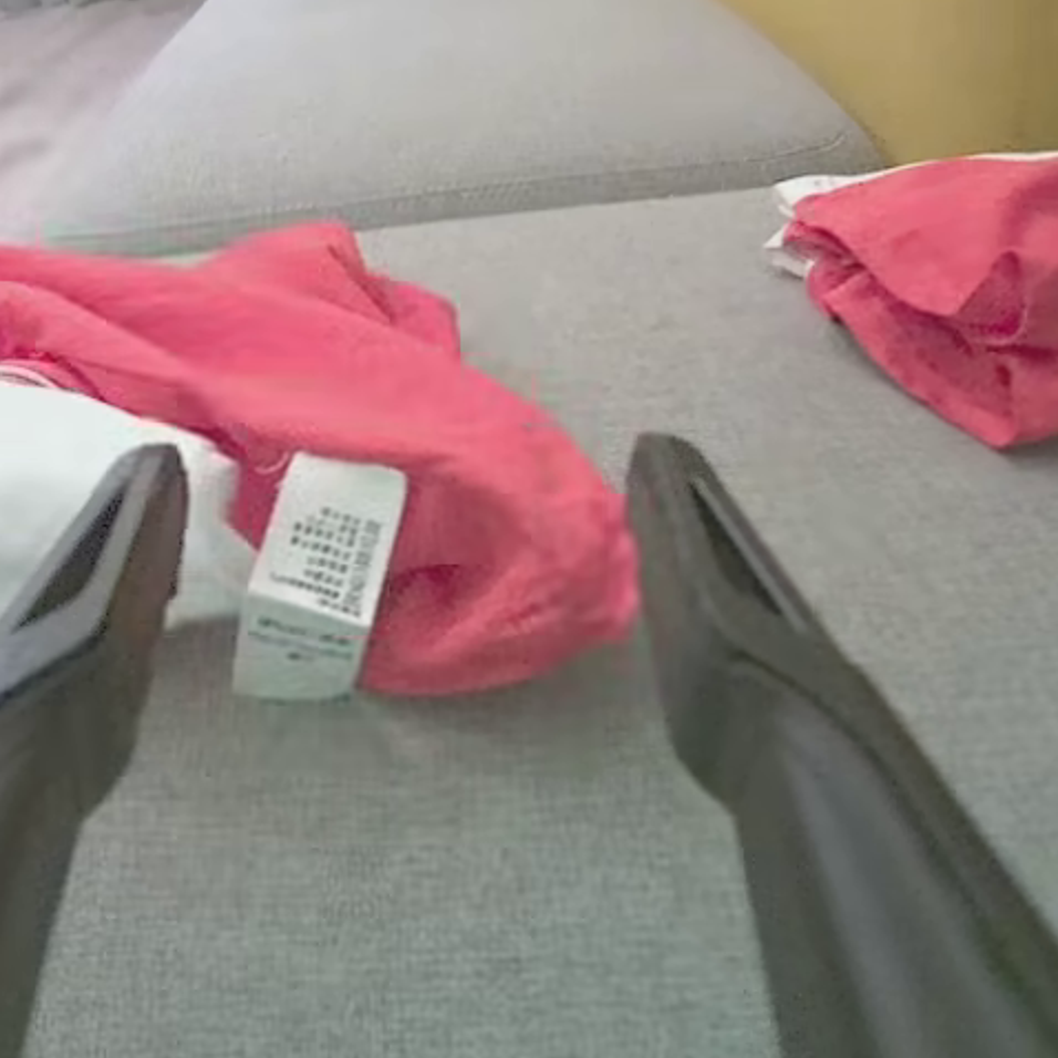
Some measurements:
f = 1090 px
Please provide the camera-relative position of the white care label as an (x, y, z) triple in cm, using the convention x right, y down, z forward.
(-1.1, 2.6, 22.2)

